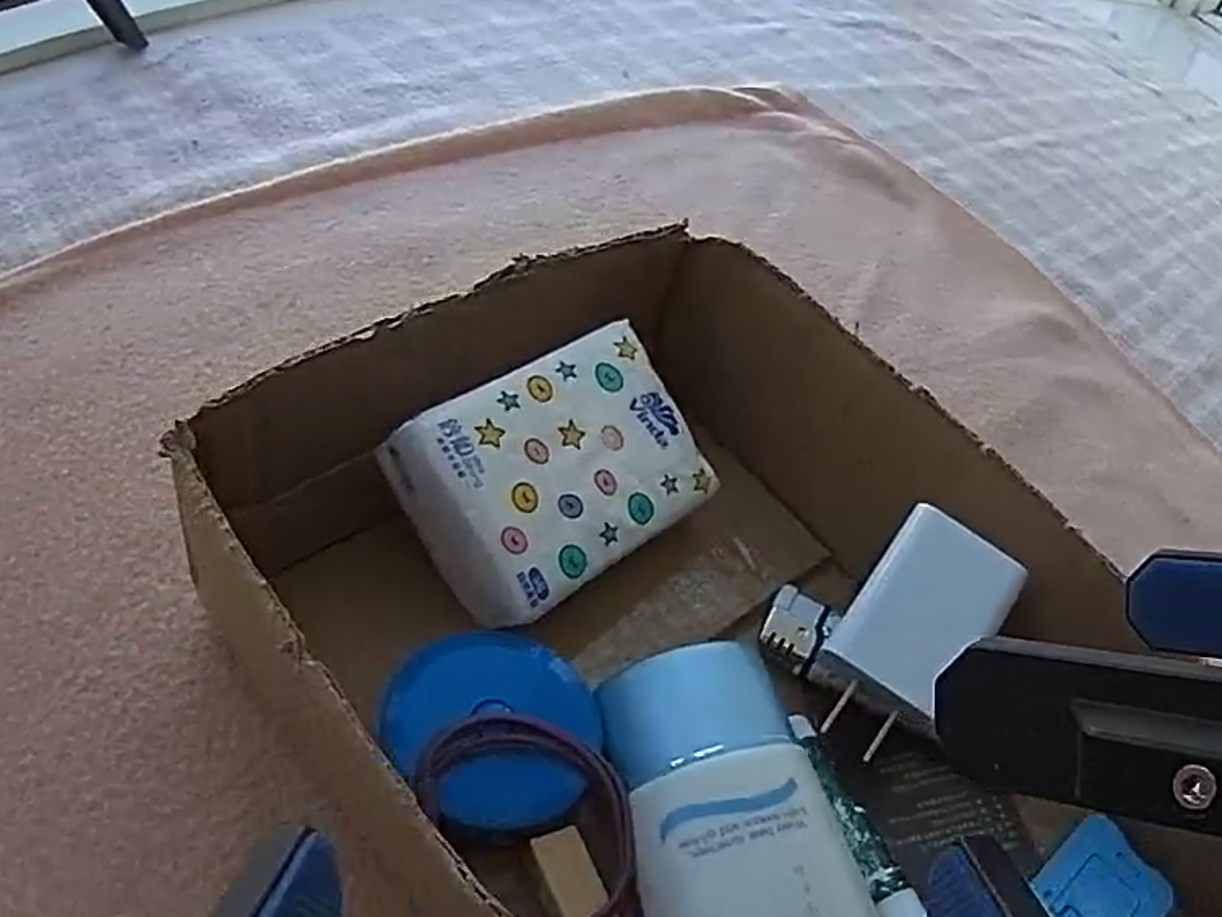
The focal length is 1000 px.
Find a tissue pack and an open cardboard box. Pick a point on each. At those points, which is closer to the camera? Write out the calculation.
Tissue pack: at (550, 489), depth: about 24.0 cm
Open cardboard box: at (258, 586), depth: about 18.3 cm
Compare the depths: 18.3 < 24.0
Answer: open cardboard box
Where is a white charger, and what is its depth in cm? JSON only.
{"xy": [916, 602], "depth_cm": 24.8}
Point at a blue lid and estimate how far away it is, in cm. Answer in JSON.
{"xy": [469, 724], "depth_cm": 22.7}
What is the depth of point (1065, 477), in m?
0.365
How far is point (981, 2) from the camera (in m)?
0.804
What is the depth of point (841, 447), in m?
0.297
